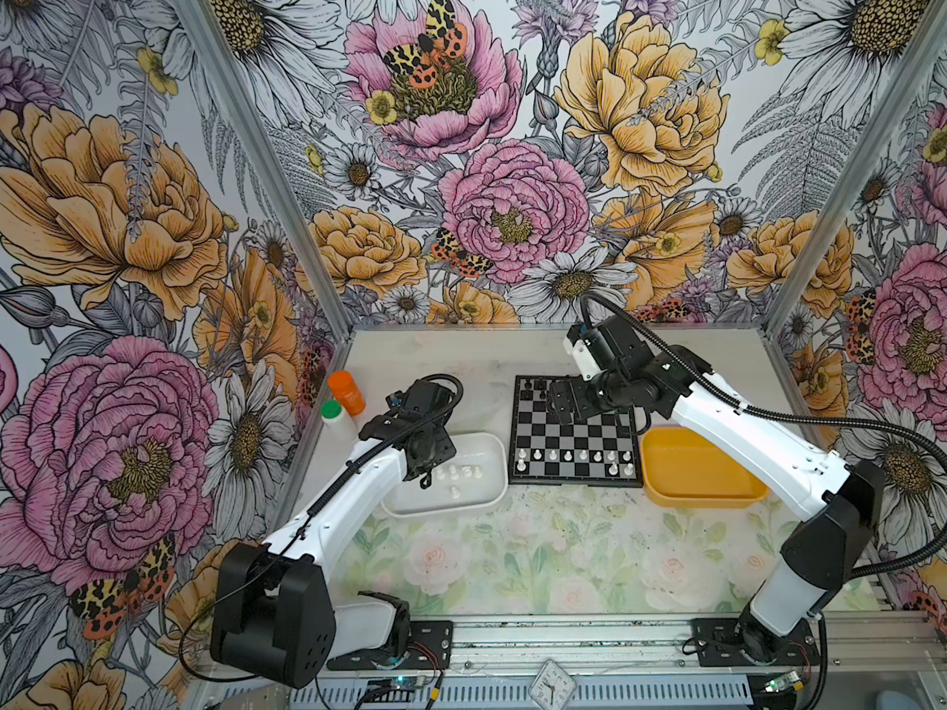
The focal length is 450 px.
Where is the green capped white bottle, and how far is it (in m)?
(339, 425), 0.953 m
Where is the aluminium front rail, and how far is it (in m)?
(894, 639), 0.766 m
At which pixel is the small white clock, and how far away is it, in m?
(551, 688), 0.695 m
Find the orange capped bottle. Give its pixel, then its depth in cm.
(342, 383), 97.8 cm
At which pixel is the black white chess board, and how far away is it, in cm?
(601, 450), 96.4 cm
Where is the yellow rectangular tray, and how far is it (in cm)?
(668, 464), 99.1 cm
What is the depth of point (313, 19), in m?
0.761
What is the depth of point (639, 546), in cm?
86.2
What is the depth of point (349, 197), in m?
1.001
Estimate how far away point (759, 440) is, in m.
0.484
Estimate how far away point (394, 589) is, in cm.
81.1
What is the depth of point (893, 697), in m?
0.693
